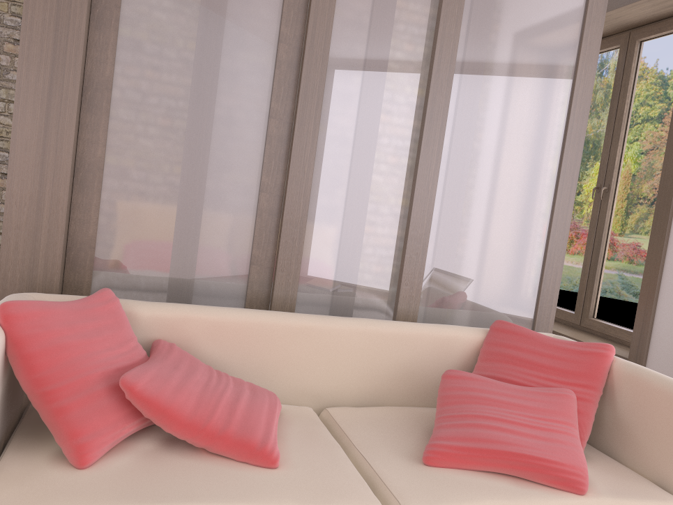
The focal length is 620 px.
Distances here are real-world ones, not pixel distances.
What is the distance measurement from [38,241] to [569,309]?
4.00 metres

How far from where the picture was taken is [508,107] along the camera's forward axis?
2.71 meters

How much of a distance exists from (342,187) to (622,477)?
57.7 inches

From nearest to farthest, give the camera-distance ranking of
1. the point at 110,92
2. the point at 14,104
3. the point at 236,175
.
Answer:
the point at 14,104 → the point at 110,92 → the point at 236,175

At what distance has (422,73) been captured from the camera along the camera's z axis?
8.63ft

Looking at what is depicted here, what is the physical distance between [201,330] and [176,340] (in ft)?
0.30

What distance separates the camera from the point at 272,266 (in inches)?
101

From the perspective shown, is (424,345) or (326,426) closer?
(326,426)

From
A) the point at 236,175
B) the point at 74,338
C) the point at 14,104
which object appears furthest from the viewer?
the point at 236,175

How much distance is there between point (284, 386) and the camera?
229 centimetres

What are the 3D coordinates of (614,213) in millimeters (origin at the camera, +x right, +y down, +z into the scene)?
(2044, -285, 4554)

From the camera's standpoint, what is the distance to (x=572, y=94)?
9.17ft

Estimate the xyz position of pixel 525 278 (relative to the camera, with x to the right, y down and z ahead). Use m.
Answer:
(0.87, 0.12, 2.84)

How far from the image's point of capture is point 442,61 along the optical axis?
2583 millimetres

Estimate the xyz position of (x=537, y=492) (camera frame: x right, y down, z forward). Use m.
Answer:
(0.57, 0.69, 1.77)

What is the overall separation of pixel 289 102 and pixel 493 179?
0.96 meters

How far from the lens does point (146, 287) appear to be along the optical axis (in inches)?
96.2

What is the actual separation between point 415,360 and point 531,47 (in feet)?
4.77

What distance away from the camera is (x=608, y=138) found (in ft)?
15.3

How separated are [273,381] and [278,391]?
0.05 metres

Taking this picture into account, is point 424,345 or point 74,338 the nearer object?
point 74,338

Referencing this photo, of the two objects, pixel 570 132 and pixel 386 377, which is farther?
pixel 570 132

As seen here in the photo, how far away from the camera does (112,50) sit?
2.30 metres
